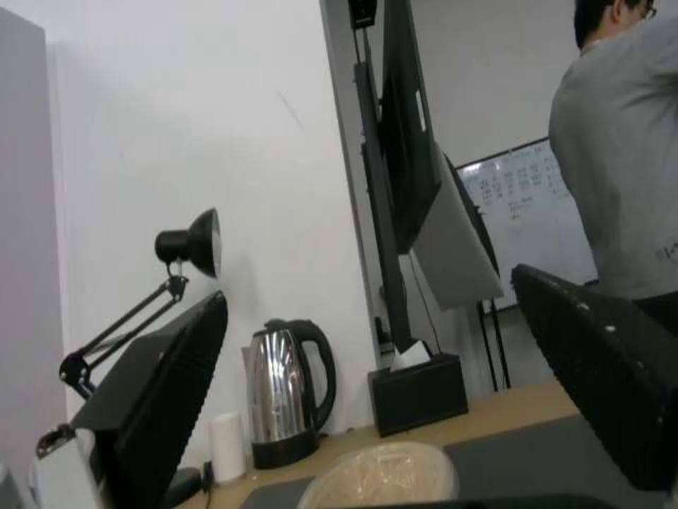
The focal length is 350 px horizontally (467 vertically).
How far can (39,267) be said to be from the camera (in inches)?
36.47

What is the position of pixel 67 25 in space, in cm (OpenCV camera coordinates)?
(-86.0, -56.1, 106.4)

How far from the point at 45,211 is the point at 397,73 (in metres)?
1.049

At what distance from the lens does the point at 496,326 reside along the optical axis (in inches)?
81.77

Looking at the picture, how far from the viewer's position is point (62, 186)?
1.020 m

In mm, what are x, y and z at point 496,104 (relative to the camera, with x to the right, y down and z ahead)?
(1427, -1055, 3045)

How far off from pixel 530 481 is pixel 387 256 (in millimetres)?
628

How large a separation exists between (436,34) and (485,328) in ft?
6.900

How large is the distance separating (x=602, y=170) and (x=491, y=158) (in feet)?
5.479

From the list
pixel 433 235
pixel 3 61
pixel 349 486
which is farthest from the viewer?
pixel 433 235

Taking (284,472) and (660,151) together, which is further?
(660,151)

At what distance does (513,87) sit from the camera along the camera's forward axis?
302.4 centimetres

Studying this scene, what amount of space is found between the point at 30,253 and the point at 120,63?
48.4 centimetres

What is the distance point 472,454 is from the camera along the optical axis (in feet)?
1.793

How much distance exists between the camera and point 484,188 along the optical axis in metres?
2.675

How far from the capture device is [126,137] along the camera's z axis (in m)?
1.008

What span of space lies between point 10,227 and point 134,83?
0.437m

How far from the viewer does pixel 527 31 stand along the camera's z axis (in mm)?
3043

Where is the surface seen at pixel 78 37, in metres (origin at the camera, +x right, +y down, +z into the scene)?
(-0.819, -0.527, 1.056)

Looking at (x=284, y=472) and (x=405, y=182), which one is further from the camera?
(x=405, y=182)

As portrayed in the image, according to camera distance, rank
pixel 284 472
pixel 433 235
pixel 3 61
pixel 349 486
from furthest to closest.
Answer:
pixel 433 235 → pixel 3 61 → pixel 284 472 → pixel 349 486

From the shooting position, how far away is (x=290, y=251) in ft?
2.997

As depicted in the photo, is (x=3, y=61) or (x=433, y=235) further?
(x=433, y=235)
